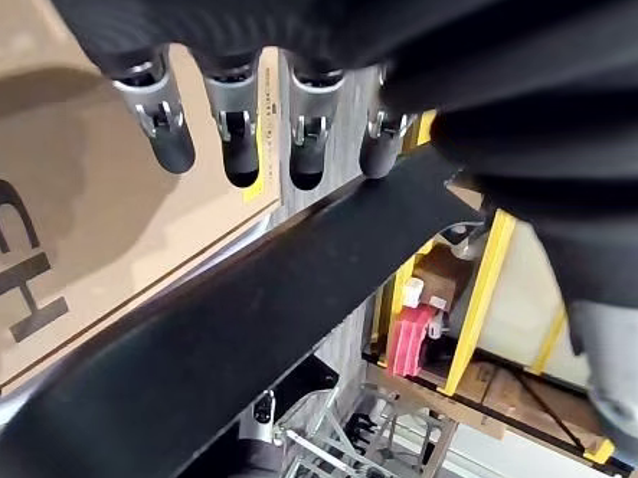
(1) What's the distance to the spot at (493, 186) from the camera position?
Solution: 7.1 centimeters
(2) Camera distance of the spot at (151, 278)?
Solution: 33.4 centimeters
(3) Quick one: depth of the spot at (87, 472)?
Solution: 8.9 centimeters
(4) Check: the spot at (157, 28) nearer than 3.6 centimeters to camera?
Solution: No
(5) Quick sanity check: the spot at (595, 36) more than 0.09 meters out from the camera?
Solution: No
